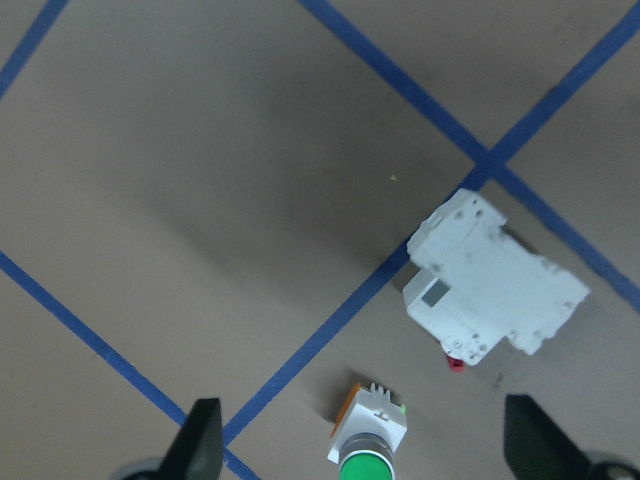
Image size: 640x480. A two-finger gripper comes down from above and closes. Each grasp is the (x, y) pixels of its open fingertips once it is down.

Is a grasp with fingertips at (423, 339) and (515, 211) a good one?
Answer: Yes

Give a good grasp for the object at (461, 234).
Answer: [[401, 319], [540, 231]]

